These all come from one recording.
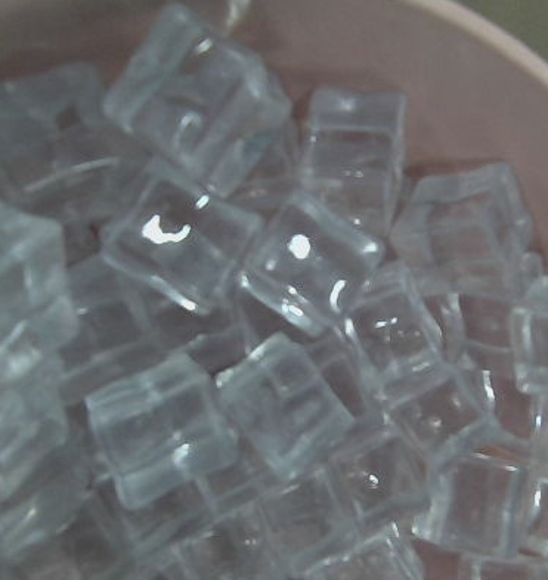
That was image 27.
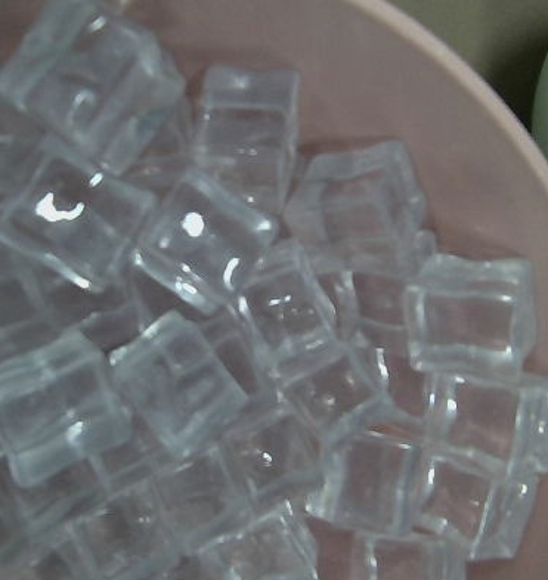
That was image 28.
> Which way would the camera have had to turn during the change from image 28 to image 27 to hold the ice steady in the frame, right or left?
Right.
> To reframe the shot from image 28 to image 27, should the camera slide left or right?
Left.
